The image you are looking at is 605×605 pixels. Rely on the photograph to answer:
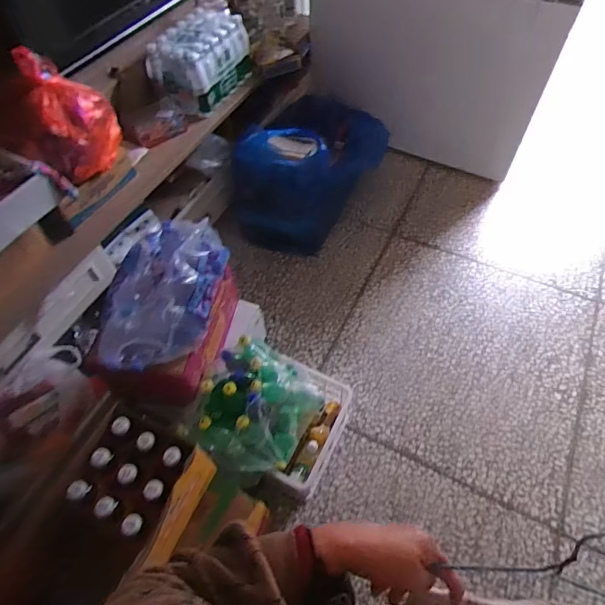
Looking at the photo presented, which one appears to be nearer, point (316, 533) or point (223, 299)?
point (316, 533)

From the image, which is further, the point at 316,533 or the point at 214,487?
the point at 214,487

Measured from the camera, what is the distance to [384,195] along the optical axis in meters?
2.023

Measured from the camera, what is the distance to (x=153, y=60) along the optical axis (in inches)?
58.16

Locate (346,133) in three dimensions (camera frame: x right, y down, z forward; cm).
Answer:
(19.3, -73.9, 187.3)

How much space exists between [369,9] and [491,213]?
1.052 meters

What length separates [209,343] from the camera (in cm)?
124.4

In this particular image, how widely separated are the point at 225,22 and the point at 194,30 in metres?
0.116

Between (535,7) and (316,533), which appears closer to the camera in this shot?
(316,533)

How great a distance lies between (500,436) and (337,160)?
4.155 ft

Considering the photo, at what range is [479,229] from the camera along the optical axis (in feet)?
6.415

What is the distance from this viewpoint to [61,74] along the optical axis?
3.883ft

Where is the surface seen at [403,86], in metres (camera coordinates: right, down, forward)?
(0.446, -0.956, 1.903)

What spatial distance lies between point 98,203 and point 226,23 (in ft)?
2.605

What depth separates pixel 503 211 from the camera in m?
2.090

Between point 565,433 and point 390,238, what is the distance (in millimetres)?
1003

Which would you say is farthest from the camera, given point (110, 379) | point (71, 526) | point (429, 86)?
point (429, 86)

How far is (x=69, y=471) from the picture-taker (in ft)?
2.847

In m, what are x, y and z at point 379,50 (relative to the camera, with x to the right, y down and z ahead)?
(0.330, -1.086, 1.849)

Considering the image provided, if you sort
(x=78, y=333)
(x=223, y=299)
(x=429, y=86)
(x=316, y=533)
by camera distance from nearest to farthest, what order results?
(x=316, y=533)
(x=223, y=299)
(x=78, y=333)
(x=429, y=86)

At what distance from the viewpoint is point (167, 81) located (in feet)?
4.941

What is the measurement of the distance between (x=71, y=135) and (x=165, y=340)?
0.603 m

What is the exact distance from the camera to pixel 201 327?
3.534 ft
